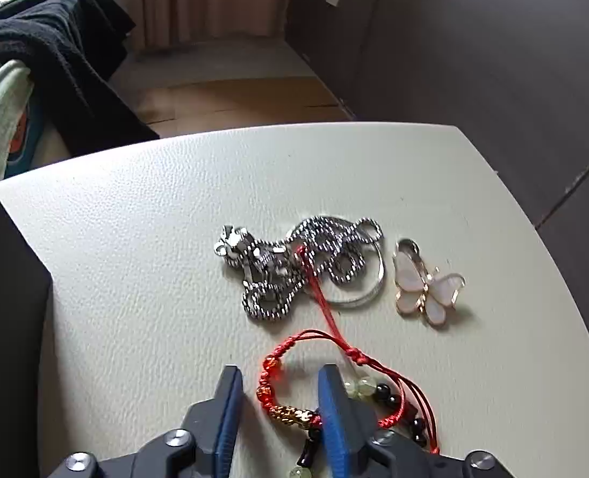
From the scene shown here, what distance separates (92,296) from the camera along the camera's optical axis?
127 mm

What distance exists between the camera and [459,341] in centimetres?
14.2

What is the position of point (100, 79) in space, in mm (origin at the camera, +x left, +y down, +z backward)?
(378, -340, -530)

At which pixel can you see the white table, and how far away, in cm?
(146,239), 14.8 cm

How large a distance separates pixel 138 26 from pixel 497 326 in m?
1.485

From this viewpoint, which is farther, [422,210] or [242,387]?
[422,210]

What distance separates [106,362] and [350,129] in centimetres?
20.6

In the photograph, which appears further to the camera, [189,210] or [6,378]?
[189,210]

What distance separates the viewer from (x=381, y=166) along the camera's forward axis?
20.6cm

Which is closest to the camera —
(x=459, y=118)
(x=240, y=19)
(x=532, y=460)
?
(x=532, y=460)

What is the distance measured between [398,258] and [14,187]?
9.23 inches

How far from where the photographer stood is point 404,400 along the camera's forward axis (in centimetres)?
11.8

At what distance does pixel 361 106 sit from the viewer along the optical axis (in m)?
0.977

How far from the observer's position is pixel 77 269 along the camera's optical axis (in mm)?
133

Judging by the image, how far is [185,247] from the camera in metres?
0.149

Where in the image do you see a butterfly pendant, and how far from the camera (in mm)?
(429,290), 152 mm

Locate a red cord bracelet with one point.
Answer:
[275,384]

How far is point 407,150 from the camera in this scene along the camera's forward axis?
0.223 metres

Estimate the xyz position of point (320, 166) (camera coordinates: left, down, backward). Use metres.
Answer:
(-0.015, -0.044, -0.196)

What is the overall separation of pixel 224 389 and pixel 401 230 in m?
0.127

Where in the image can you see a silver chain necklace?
(278, 260)
